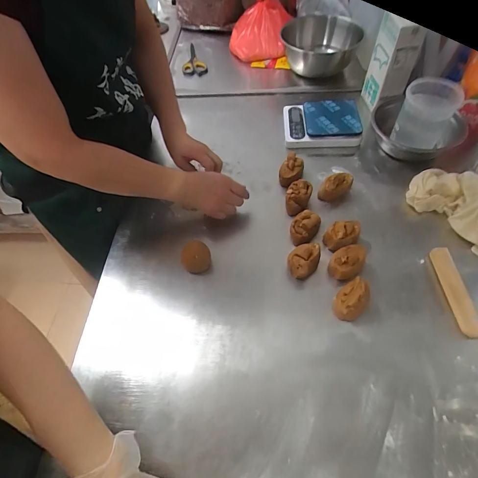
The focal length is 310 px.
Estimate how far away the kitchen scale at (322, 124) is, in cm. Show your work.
Edges: (283, 125), (362, 123)
Physical size ≈ 18.9 cm
Apparent size = sqrt((362 - 283)^2 + (125 - 123)^2) = 79 px
Distance from the camera = focal length * physical size / apparent size = 310 * 18.9 / 79 = 74.2 cm
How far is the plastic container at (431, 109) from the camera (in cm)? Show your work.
Edges: (441, 78), (416, 148)
Physical size ≈ 15.5 cm
Apparent size = sqrt((441 - 416)^2 + (148 - 78)^2) = 74 px
Distance from the camera = focal length * physical size / apparent size = 310 * 15.5 / 74 = 64.9 cm
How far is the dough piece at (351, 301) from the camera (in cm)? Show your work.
Edges: (353, 278), (353, 321)
Physical size ≈ 6.7 cm
Apparent size = 321 - 278 = 43 px
Distance from the camera = focal length * physical size / apparent size = 310 * 6.7 / 43 = 48.3 cm
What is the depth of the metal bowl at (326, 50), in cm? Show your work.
Edges: (279, 34), (364, 34)
Physical size ≈ 23.6 cm
Apparent size = 364 - 279 = 85 px
Distance from the camera = focal length * physical size / apparent size = 310 * 23.6 / 85 = 86.1 cm
